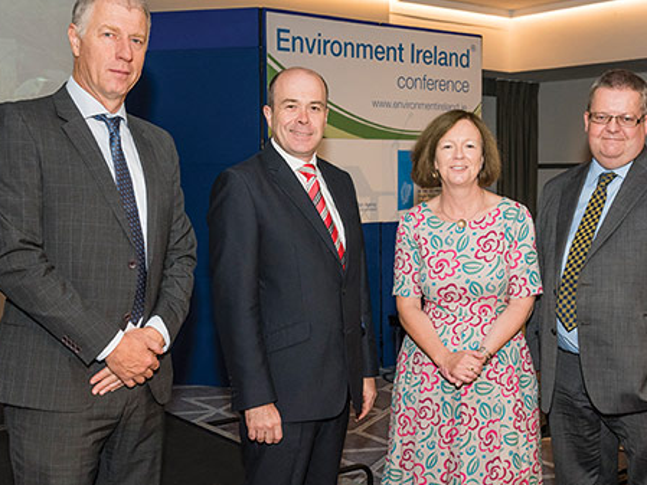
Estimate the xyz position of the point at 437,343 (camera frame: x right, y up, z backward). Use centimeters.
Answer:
(36, -31, -247)

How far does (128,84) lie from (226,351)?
0.77 metres

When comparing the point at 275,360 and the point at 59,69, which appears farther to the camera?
the point at 59,69

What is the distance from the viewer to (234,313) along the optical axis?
85.8 inches

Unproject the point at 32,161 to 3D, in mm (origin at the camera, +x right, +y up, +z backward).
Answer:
(-668, 185, -1850)

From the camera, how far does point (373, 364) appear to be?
2.56m

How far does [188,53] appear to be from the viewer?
5.75 meters

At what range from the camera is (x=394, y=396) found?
265cm

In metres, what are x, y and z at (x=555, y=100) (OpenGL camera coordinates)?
(3.00, 1.84, -10.21)

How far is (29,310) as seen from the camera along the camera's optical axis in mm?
1839

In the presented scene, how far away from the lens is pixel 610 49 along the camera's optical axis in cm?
839

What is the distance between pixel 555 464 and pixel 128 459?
4.81ft

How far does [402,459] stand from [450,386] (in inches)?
11.7

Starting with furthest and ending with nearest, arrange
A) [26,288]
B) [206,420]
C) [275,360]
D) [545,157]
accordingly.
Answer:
[545,157] → [206,420] → [275,360] → [26,288]

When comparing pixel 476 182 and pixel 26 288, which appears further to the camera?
pixel 476 182

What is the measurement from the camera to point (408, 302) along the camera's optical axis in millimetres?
2559

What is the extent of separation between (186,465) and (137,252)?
1.52 metres

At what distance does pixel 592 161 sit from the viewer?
2.64 m

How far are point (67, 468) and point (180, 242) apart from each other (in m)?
0.67

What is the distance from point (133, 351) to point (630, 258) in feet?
4.92

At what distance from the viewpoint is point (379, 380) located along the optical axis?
247 inches

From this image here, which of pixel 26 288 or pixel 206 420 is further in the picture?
pixel 206 420

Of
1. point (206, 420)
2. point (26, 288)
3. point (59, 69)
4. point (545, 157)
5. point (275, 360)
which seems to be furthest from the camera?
point (545, 157)
